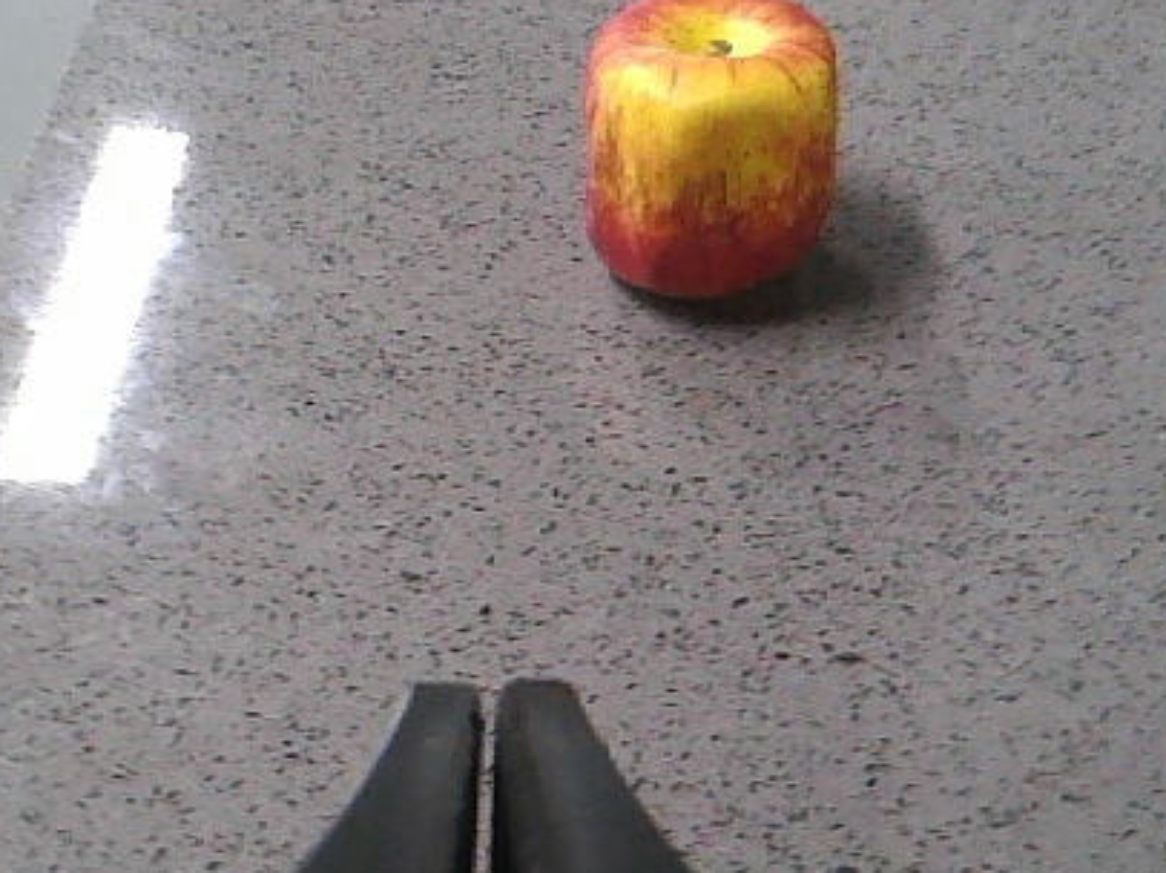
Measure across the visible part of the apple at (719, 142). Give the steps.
Physical size ≈ 5.8 cm
Endpoints: (590, 142), (834, 142)
Apparent size = 834 − 590 = 244 px
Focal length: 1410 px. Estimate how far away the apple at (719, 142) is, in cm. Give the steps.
Distance = focal length × physical size ÷ apparent size = 1410 × 5.8 ÷ 244 = 33.5 cm
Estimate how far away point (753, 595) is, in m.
0.307
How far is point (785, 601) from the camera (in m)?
0.306
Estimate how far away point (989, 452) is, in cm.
33.4
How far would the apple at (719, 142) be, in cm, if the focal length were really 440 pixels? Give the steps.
Distance = focal length × physical size ÷ apparent size = 440 × 5.8 ÷ 244 = 10.5 cm
